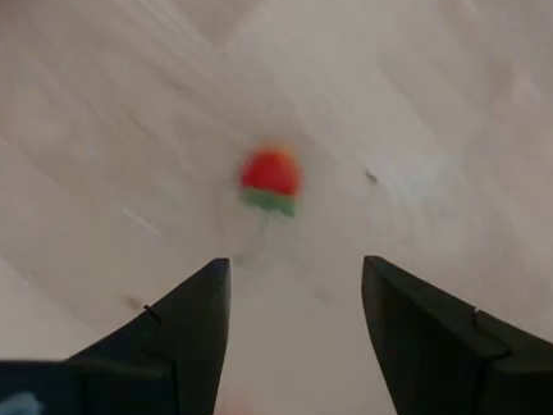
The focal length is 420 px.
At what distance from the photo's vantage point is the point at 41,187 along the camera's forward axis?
18.0 cm

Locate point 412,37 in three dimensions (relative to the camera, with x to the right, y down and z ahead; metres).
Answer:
(0.060, -0.075, 0.184)

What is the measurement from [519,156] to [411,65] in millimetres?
74

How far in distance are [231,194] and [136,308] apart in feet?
0.251

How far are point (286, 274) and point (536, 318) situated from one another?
0.492 ft

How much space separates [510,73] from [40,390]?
220 mm

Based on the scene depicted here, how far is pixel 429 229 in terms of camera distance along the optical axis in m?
0.215

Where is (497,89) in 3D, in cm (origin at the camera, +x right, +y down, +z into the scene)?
(10.3, -5.6, 19.7)

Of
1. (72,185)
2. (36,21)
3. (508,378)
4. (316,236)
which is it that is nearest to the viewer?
(508,378)

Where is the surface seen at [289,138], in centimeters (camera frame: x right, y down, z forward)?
(0.6, -3.1, 19.0)

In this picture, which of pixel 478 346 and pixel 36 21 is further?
pixel 36 21

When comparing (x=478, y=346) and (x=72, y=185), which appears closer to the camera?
(x=478, y=346)

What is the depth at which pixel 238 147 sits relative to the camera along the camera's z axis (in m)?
0.188

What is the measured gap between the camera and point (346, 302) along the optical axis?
22.1 centimetres

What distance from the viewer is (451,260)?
223mm

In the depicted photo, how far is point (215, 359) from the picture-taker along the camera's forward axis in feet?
0.281

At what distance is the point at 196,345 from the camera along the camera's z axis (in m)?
0.070

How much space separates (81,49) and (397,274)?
0.153 metres

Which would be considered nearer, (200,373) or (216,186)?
(200,373)

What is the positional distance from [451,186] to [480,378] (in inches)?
6.48

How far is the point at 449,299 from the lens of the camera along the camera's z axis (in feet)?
0.263

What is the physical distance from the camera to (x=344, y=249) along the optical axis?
0.212 m

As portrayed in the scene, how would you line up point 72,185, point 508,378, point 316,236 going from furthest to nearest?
point 316,236
point 72,185
point 508,378
